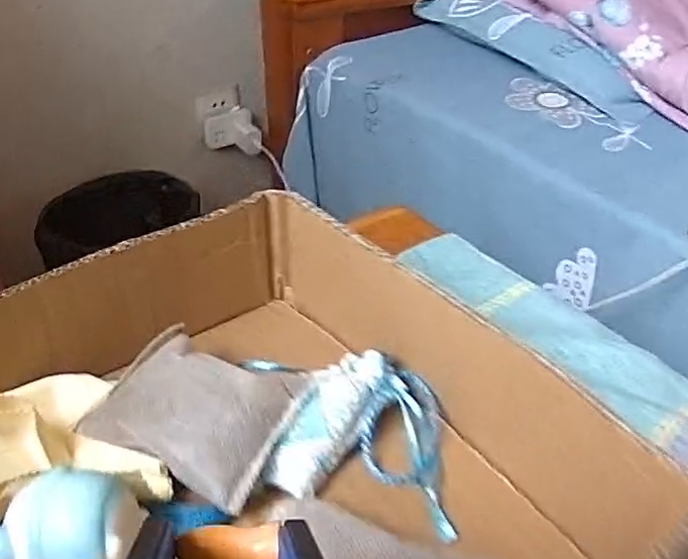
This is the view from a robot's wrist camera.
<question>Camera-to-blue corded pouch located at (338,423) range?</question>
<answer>28.9cm.</answer>
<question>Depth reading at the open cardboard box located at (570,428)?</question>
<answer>25.2cm.</answer>
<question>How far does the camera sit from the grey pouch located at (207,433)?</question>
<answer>27.9cm.</answer>
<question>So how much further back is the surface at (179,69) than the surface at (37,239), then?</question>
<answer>17.1cm.</answer>
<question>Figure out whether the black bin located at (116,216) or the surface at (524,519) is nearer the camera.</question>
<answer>The surface at (524,519).</answer>
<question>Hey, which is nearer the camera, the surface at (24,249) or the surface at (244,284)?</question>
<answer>The surface at (244,284).</answer>
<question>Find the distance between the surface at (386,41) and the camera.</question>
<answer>117.1cm.</answer>
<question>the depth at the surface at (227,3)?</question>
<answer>122.4cm.</answer>
